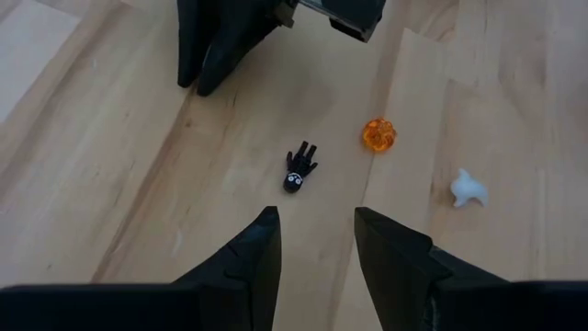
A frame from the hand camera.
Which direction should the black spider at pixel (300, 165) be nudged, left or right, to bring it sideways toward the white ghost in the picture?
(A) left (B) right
B
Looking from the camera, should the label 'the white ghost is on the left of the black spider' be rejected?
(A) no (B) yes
B
